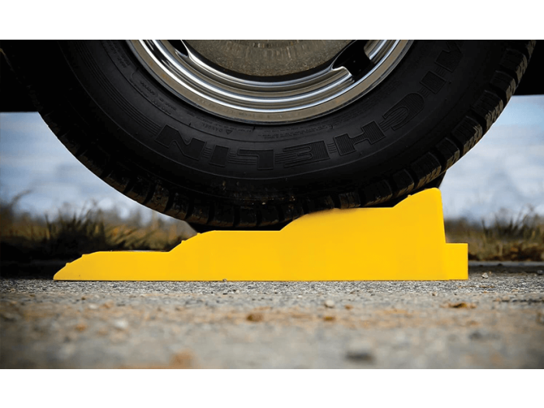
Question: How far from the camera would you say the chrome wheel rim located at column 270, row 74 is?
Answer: about 29.0 inches

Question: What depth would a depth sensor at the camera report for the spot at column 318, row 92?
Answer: about 28.3 inches

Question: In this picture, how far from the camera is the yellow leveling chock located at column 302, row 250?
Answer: about 28.2 inches

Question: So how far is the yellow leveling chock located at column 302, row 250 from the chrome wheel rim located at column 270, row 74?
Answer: about 9.5 inches

